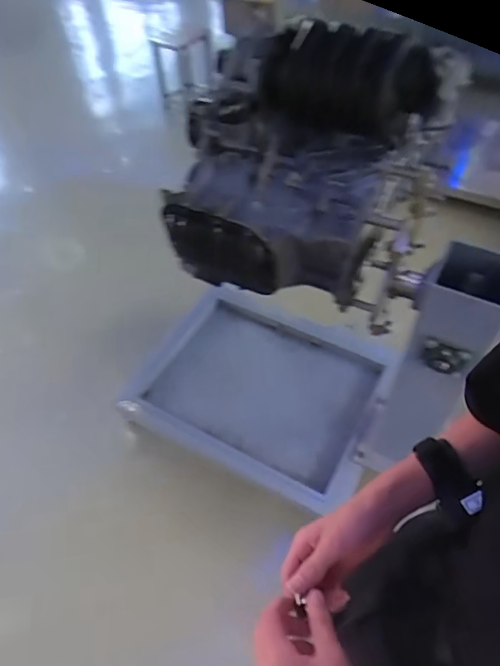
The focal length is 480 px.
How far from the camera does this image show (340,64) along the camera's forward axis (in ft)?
2.991

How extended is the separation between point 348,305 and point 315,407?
495mm

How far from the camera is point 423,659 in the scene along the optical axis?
0.408m

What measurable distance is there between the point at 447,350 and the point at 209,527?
98.3 centimetres

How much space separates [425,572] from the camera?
1.436 ft

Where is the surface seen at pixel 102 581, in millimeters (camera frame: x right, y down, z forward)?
(-441, 744, 1428)

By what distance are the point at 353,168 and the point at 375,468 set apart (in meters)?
0.748

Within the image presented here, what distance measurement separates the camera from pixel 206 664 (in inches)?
55.64

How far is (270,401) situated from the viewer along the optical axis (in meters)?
1.458

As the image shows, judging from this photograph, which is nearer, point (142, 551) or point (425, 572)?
point (425, 572)

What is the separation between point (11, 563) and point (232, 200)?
124.6 centimetres

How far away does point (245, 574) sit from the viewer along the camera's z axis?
151.9cm

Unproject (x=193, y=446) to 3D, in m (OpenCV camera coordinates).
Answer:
(-0.164, 0.329, 1.375)

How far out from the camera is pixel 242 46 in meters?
0.958

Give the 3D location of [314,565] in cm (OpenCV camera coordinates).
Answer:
(6.1, 22.1, 45.1)

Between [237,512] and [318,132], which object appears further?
[237,512]

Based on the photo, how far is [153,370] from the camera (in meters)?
1.546

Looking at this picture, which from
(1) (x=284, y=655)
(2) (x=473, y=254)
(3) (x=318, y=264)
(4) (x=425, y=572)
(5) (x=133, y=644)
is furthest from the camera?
(5) (x=133, y=644)

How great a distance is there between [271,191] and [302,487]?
761 mm

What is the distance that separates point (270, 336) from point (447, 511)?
3.690ft

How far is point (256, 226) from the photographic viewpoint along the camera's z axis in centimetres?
92.9

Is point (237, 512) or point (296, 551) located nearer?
point (296, 551)

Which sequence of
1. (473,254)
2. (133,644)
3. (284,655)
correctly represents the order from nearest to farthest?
(284,655), (473,254), (133,644)
